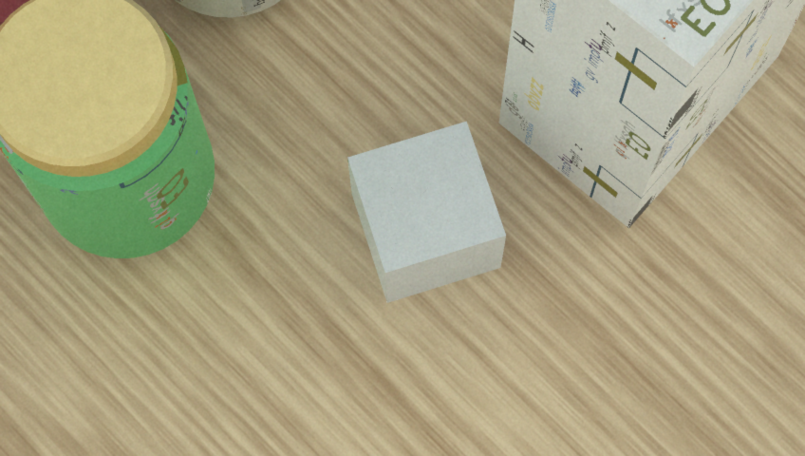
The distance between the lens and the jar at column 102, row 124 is 60 centimetres.
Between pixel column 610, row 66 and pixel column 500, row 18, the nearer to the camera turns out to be pixel column 610, row 66.
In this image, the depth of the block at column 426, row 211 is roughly 66 centimetres.
